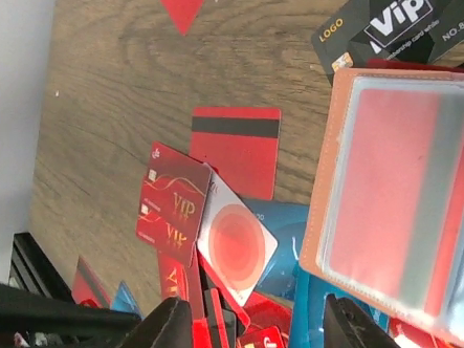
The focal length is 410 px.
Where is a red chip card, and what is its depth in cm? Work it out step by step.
Position in the image: (176, 179)
Opposite edges: (160, 249), (183, 154)
Size in the image = sqrt((183 - 160)**2 + (249 - 154)**2) = 98 px
Physical size ~ 7.8 cm
Distance = focal length * physical size / size in the image = 410 * 7.8 / 98 = 32.6 cm
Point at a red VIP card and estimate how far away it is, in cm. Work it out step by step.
Position in the image: (235, 139)
Opposite edges: (230, 187), (237, 108)
Size in the image = sqrt((237 - 230)**2 + (187 - 108)**2) = 79 px
Physical size ~ 5.1 cm
Distance = focal length * physical size / size in the image = 410 * 5.1 / 79 = 26.5 cm
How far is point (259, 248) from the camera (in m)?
0.245
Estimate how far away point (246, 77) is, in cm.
25.8
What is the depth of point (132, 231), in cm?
36.0
